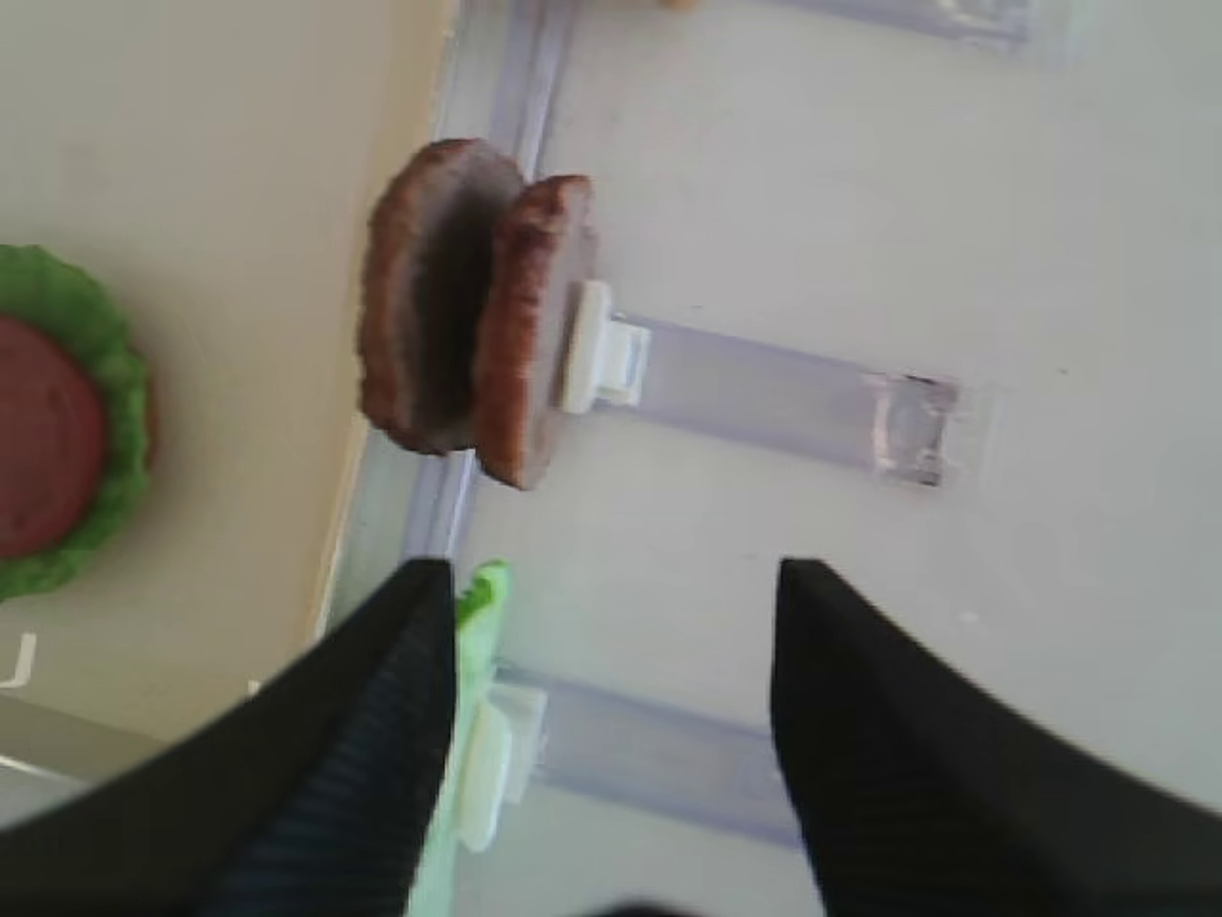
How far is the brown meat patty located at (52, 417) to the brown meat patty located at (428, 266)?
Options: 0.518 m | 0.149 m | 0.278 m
0.149 m
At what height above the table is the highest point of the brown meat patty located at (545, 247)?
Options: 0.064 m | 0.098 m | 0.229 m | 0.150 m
0.098 m
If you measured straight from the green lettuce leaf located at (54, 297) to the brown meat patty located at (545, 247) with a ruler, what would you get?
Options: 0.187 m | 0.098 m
0.187 m
